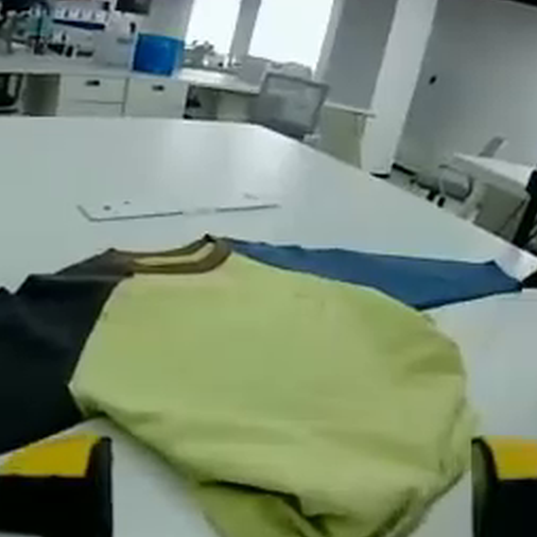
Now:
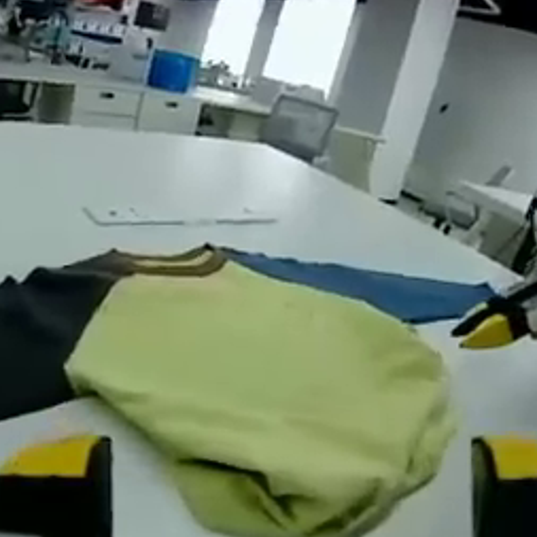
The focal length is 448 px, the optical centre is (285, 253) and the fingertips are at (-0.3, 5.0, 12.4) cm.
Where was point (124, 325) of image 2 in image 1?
[127, 333]
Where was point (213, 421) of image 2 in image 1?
[233, 438]
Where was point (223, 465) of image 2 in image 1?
[249, 487]
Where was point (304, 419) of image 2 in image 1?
[329, 428]
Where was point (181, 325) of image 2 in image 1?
[187, 329]
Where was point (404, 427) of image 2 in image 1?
[429, 426]
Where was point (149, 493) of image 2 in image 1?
[172, 517]
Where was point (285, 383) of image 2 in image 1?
[302, 385]
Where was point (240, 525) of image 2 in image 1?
out of view
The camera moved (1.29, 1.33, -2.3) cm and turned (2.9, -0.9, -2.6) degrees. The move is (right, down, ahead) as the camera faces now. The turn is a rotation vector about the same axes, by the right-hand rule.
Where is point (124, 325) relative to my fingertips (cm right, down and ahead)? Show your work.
Same point in image 1: (127, 333)
Lens distortion: small
With the camera's turn undone = (127, 333) rotated by (-2.9, 0.9, 2.6) degrees = (129, 349)
Shift in y = 349 − 325 = 24 px
Pixels from centre = 349 − 253 = 96 px
Depth = (focal length × move down − pixels from centre × move ahead) / shift = (448 × 1.33 − 96 × (-2.3)) / 24 = (595.84 − (-220.8)) / 24 = 816.64 / 24 = 34.0 cm
Right of the camera ≈ -13.0 cm
Down from the camera ≈ 5.8 cm
Offset = (right, down, depth) − fingertips = (-13.0, 5.8, 34.0) − (-0.3, 5.0, 12.4) = (-12.7, 0.8, 21.6) cm
Would the fingertips close on that exact spot? no
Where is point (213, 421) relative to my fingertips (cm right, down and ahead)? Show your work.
Same point in image 1: (233, 438)
Lens distortion: noticeable, but triangulation still works here
With the camera's turn undone = (233, 438) rotated by (-2.9, 0.9, 2.6) degrees = (230, 462)
Shift in y = 462 − 421 = 41 px
Pixels from centre = 462 − 253 = 209 px
Depth = (focal length × move down − pixels from centre × move ahead) / shift = (448 × 1.33 − 209 × (-2.3)) / 41 = (595.84 − (-480.7)) / 41 = 1076.54 / 41 = 26.3 cm
Right of the camera ≈ -4.5 cm
Down from the camera ≈ 10.5 cm
Offset = (right, down, depth) − fingertips = (-4.5, 10.5, 26.3) − (-0.3, 5.0, 12.4) = (-4.2, 5.5, 13.9) cm
Would the fingertips close on that exact spot? no
